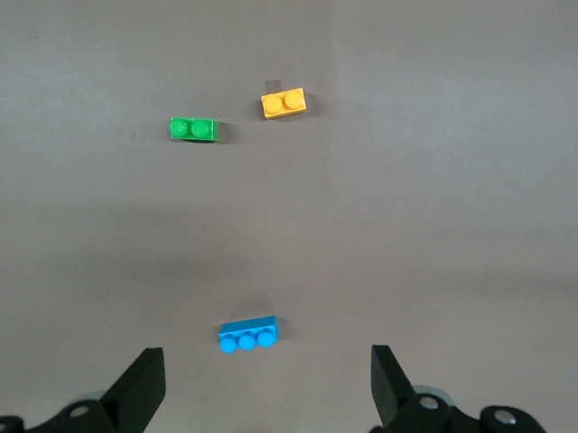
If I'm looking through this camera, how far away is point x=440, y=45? 534mm.
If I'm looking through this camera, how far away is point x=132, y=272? 608mm.
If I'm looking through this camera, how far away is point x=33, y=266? 606mm.
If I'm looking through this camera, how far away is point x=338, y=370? 645mm.
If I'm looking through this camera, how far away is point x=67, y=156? 568mm.
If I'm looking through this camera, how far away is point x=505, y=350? 636mm.
